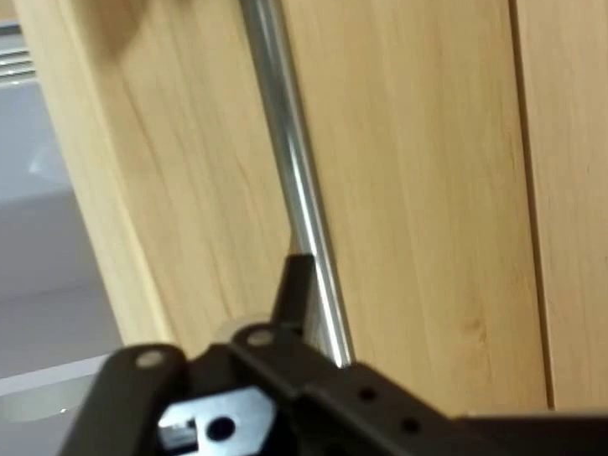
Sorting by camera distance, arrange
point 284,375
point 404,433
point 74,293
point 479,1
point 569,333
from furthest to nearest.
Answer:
point 74,293 > point 569,333 > point 479,1 > point 284,375 > point 404,433

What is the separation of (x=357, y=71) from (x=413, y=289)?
189mm

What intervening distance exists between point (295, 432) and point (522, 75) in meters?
0.452

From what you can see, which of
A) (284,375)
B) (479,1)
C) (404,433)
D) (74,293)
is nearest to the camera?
(404,433)

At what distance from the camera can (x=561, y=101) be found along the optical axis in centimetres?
49.0

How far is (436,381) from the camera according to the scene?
0.548 meters

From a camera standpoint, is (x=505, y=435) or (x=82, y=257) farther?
(x=82, y=257)

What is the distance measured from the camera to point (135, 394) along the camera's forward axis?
104 millimetres

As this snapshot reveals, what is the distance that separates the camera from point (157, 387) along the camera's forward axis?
0.106m

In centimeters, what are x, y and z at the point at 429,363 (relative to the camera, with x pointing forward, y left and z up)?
(54.2, -11.3, -12.1)

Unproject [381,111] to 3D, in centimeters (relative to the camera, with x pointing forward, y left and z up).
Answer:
(48.3, -6.2, 9.2)

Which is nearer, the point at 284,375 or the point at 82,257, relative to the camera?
the point at 284,375

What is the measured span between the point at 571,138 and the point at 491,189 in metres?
0.081

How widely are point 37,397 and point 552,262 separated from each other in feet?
1.761

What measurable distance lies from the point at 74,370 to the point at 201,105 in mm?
287

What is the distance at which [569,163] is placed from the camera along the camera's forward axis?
1.655ft

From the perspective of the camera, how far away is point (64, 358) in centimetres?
60.2

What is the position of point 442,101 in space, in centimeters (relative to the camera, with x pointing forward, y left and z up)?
(48.3, -11.1, 10.2)

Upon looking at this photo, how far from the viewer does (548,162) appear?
1.651 feet

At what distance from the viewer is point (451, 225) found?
510mm

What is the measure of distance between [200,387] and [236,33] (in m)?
0.385

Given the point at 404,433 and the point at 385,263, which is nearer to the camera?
the point at 404,433

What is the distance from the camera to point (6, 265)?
0.769 metres
